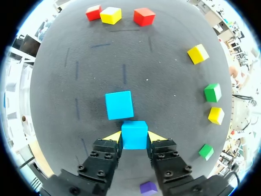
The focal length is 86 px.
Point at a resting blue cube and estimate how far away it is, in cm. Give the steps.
Pixel: (119, 104)
Edge pixels: (117, 92), (121, 118)
Span in pixels = sqrt((121 - 117)^2 + (118 - 92)^2) = 26 px
True span ≈ 3.0 cm
Depth = focal length * true span / span in pixels = 86 * 3.0 / 26 = 9.9 cm
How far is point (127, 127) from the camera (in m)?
0.094
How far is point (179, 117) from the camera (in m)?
0.132
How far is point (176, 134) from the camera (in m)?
0.132
